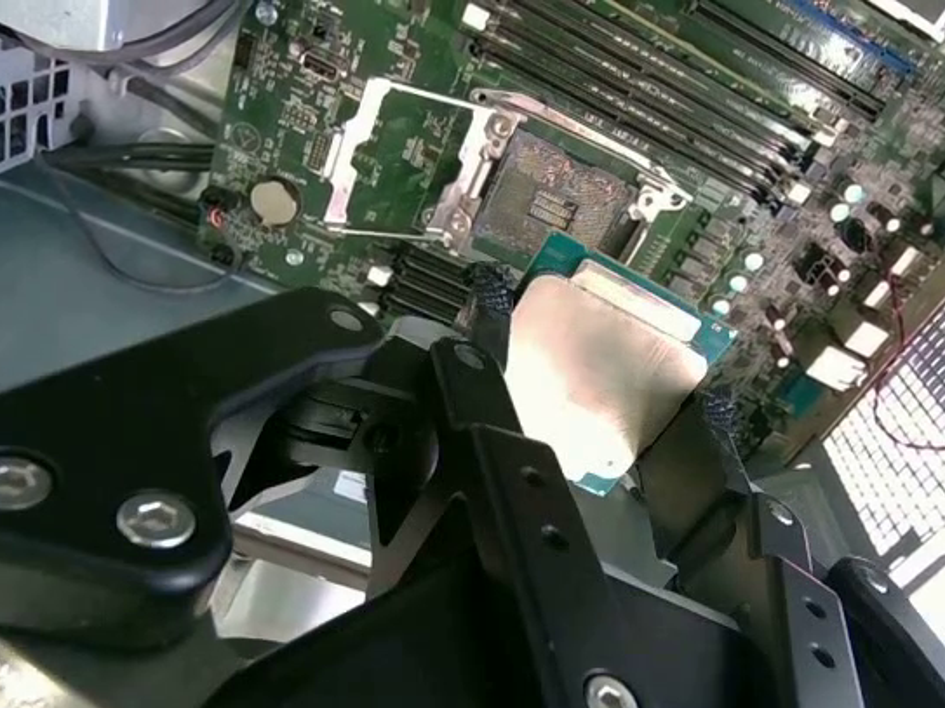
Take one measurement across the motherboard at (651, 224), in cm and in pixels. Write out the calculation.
True size ~ 32.1 cm
Edge pixels: (207, 224), (931, 224)
Size in pixels = 931 - 207 = 724 px
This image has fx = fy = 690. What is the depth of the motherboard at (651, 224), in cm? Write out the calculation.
Depth = focal length * true size / size in pixels = 690 * 32.1 / 724 = 30.6 cm
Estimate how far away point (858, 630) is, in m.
0.105
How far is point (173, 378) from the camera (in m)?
0.081
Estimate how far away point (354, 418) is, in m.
0.105
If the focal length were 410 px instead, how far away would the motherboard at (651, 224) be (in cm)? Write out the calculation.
Depth = focal length * true size / size in pixels = 410 * 32.1 / 724 = 18.2 cm
